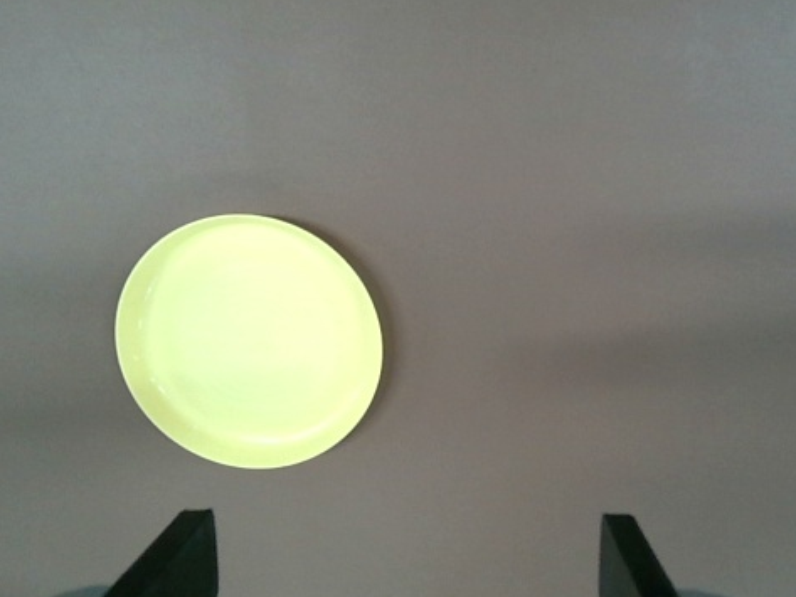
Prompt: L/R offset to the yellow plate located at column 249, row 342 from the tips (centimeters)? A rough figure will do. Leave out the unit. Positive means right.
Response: -14

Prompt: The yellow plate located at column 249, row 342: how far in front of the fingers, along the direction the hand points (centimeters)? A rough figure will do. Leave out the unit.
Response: 30

